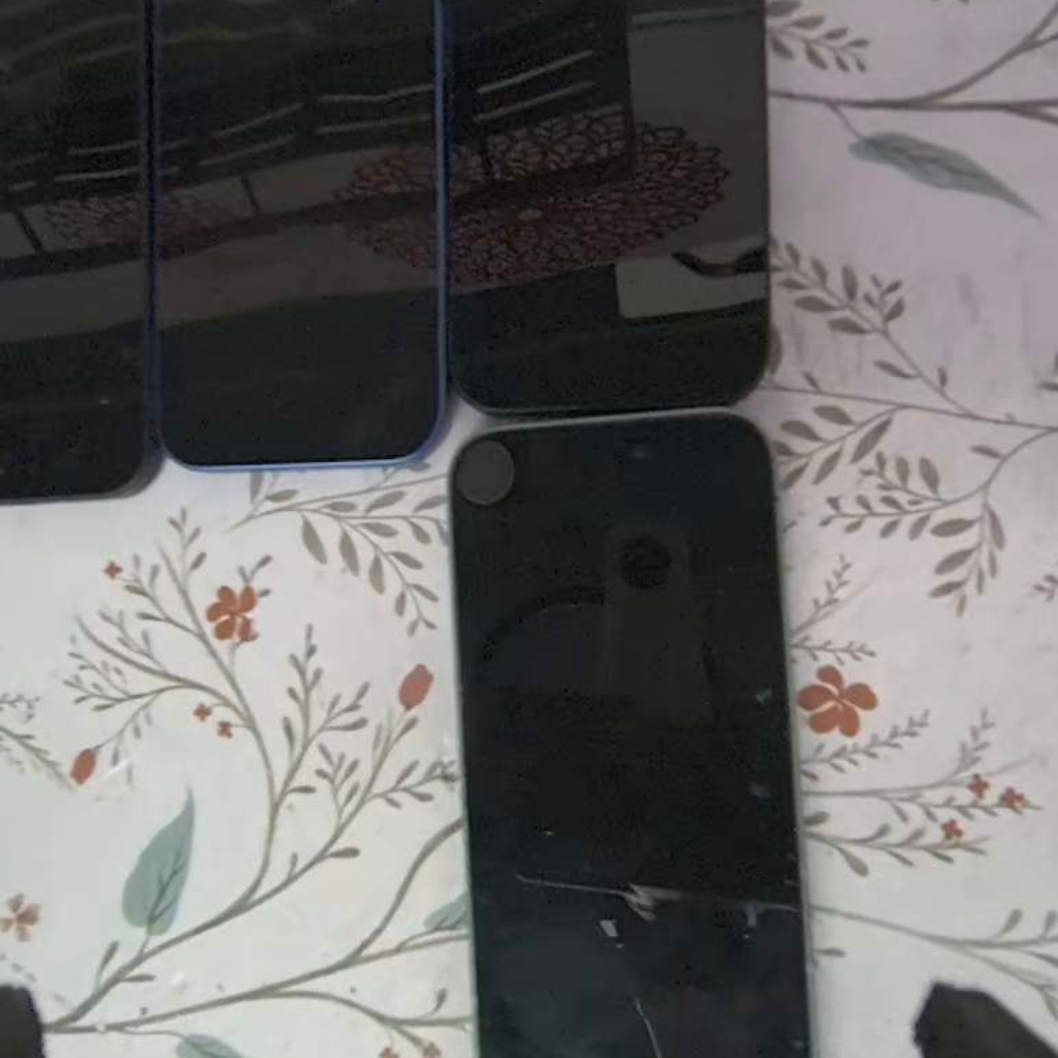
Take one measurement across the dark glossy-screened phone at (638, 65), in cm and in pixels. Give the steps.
Real size ≈ 7.1 cm
Edges: (450, 67), (764, 64)
Size in the image = √((764 - 450)² + (67 - 64)²) = 314 px
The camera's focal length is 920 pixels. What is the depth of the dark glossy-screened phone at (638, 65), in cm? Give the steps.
Distance from the camera = focal length × real size / size in the image = 920 × 7.1 / 314 = 20.8 cm
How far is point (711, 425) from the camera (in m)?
0.200
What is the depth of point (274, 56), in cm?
22.4
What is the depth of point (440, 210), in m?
0.215
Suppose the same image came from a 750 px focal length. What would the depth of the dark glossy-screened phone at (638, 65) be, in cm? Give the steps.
Distance from the camera = focal length × real size / size in the image = 750 × 7.1 / 314 = 17.0 cm
